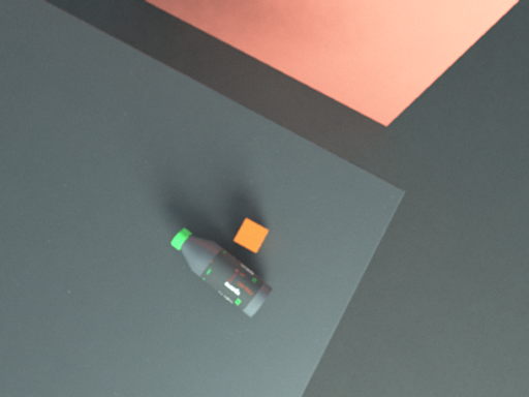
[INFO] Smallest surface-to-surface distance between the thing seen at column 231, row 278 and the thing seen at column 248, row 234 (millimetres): 20 millimeters
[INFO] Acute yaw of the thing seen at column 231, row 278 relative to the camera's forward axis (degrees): 54 deg
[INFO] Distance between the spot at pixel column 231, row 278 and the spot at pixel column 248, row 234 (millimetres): 68 millimeters
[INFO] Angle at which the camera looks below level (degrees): 84 deg
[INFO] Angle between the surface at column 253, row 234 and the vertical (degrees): 90 deg
